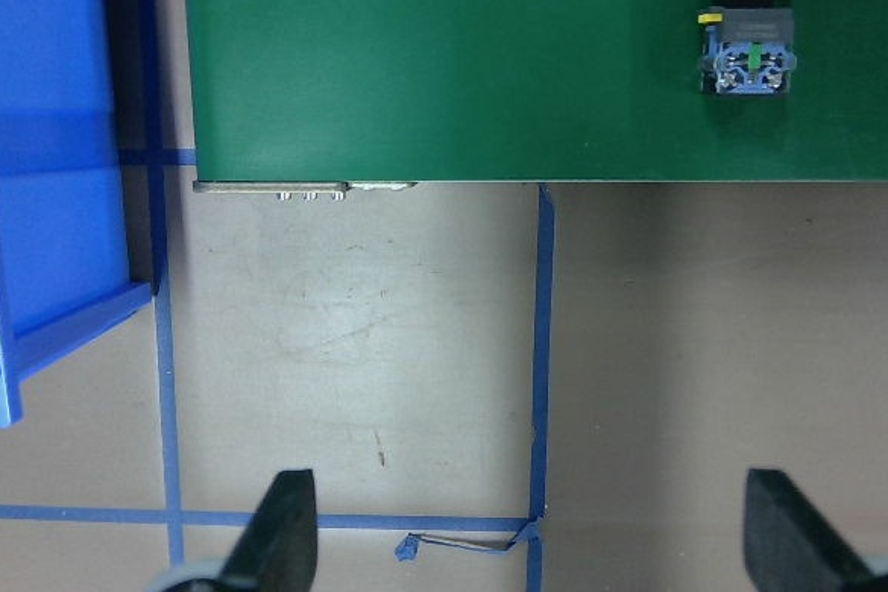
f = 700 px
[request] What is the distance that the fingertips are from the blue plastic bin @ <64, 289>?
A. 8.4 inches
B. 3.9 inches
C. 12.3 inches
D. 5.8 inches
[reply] C
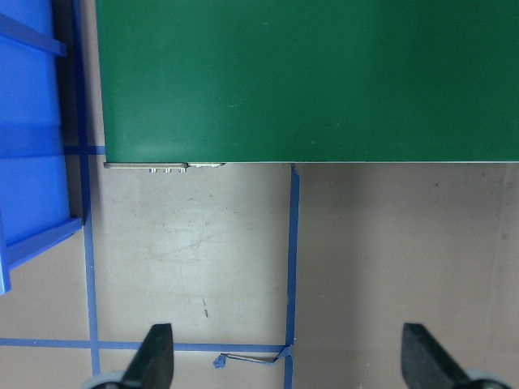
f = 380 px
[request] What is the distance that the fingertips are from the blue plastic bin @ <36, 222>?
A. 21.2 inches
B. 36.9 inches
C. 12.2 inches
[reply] C
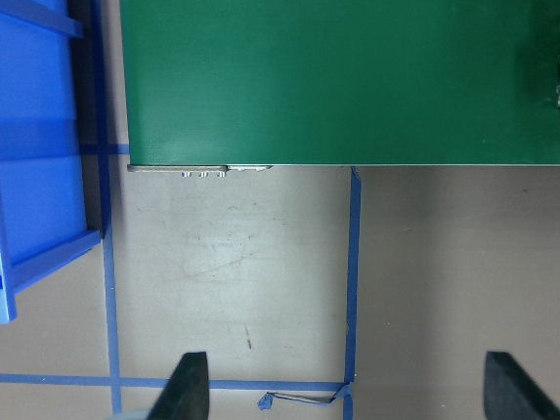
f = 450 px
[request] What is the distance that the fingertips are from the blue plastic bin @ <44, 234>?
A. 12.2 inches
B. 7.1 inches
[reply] A
